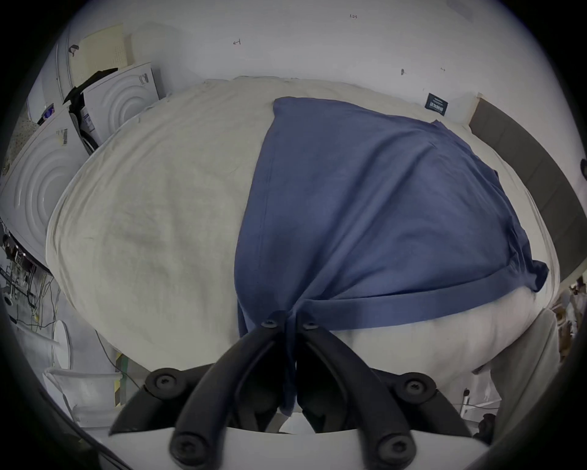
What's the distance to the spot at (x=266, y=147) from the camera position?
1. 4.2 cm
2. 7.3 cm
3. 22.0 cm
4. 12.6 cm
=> 3. 22.0 cm
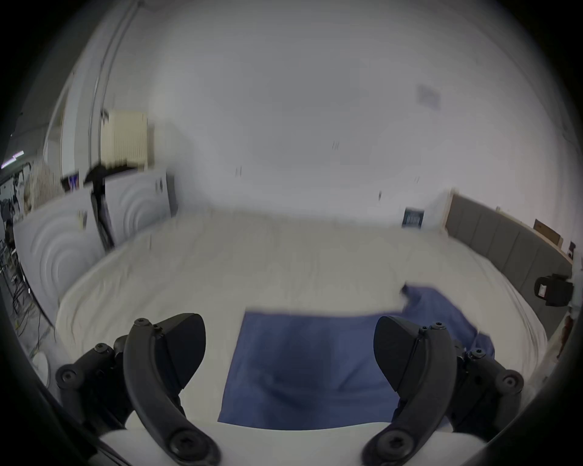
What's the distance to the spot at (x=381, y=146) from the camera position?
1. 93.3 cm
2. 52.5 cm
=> 1. 93.3 cm
